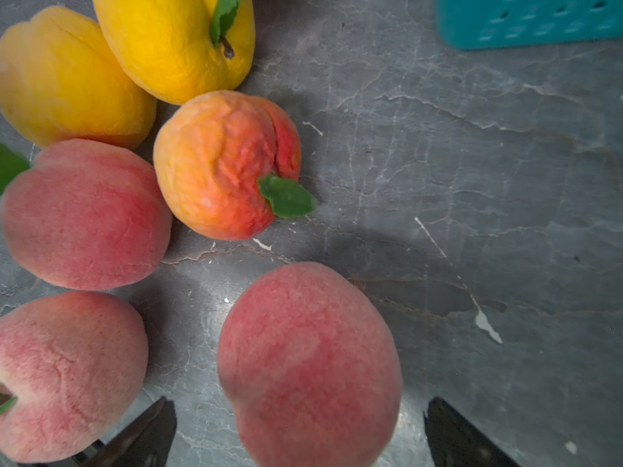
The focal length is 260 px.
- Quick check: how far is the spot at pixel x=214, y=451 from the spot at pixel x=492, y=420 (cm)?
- The distance is about 15.7 cm.
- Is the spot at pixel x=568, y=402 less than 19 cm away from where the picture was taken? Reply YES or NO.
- YES
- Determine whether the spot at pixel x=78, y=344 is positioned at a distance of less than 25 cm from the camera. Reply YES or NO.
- YES
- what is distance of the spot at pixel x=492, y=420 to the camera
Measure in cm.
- Approximately 12.7 cm.
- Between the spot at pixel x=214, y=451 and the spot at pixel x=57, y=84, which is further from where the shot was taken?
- The spot at pixel x=214, y=451 is farther.
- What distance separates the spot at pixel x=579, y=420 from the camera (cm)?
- Its depth is about 11.9 cm.
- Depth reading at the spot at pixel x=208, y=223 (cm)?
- Looks like 10.9 cm.
